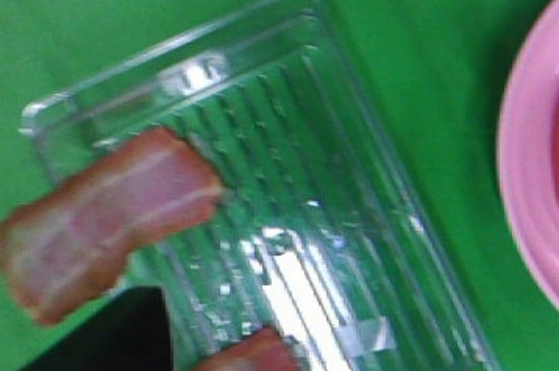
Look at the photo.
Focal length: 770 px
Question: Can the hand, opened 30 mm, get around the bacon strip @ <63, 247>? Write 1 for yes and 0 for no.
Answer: 0

